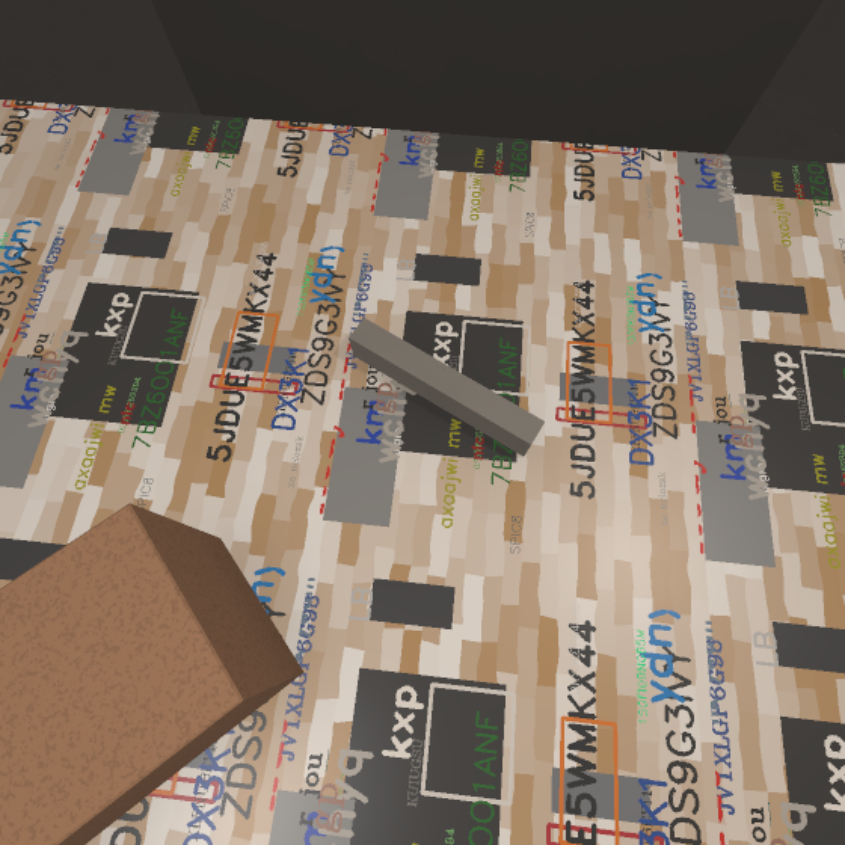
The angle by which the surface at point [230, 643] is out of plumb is 0°.
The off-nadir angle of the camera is 20°.
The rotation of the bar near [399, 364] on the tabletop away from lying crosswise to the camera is 33°.
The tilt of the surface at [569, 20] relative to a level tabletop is 90°.
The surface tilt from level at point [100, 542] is 0°.
